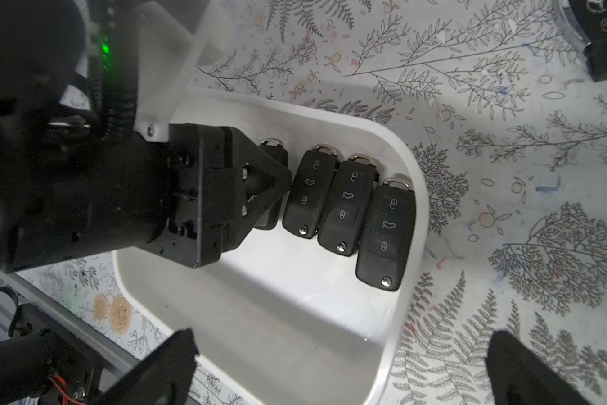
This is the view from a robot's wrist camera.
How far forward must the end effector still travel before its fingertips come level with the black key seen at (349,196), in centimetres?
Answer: 12.6 cm
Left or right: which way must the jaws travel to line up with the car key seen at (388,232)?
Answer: right
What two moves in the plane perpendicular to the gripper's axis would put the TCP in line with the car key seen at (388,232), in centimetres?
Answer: right by 3.1 cm and down by 3.4 cm
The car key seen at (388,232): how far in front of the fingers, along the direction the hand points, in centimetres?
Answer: 10.2 cm
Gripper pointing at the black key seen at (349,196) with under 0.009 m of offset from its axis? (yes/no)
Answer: no
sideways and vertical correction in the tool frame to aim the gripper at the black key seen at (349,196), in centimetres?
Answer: right by 0.5 cm and down by 2.2 cm
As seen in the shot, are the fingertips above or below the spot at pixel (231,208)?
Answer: below
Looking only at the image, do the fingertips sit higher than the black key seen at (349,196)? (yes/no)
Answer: no
